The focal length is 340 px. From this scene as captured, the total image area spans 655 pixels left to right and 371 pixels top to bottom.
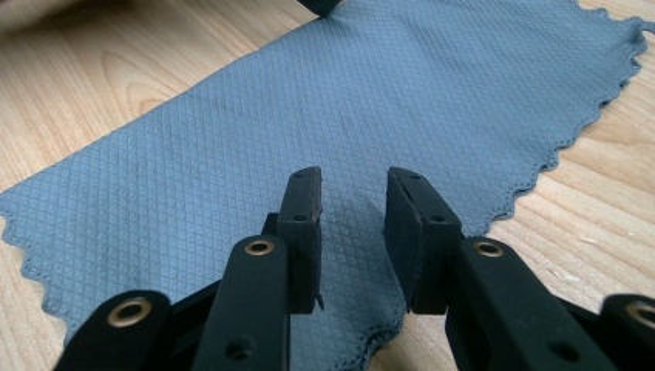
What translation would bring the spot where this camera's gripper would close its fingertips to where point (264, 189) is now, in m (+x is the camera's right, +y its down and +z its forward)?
(-0.031, -0.005, 0.010)

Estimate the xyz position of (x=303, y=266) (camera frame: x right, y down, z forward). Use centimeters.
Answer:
(-0.5, 1.8, 7.3)

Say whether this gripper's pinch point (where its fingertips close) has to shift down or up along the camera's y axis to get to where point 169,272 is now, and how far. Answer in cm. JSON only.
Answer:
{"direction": "down", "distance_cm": 2.2}

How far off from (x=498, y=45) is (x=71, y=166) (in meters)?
0.184

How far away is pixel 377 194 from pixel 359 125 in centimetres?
3.1

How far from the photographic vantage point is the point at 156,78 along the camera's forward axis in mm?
155

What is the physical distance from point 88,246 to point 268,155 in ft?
0.222

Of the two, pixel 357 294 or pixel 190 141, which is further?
pixel 190 141

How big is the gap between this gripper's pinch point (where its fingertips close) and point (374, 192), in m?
0.011

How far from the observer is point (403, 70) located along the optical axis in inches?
5.79

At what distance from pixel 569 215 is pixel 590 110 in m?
0.051

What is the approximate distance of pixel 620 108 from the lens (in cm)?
13.1

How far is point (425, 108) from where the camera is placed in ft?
0.445

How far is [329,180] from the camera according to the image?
0.123 m

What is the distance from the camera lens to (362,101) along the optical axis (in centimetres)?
14.0

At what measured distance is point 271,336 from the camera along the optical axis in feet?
0.158

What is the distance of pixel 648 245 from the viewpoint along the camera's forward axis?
0.342ft

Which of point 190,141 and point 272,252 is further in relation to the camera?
point 190,141

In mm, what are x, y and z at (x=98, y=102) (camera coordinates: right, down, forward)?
(-102, -37, 149)

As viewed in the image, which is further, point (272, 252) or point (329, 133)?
point (329, 133)

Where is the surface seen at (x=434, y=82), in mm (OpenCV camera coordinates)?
(46, -44, 143)

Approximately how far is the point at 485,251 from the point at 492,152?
0.224ft

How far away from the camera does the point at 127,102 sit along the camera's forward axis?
0.486 feet

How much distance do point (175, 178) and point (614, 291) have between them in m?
0.148

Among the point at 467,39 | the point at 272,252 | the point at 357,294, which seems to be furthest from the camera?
the point at 467,39

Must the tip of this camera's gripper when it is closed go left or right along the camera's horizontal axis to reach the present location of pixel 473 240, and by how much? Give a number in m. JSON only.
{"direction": "right", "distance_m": 0.022}

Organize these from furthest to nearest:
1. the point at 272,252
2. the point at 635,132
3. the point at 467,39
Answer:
the point at 467,39 > the point at 635,132 > the point at 272,252
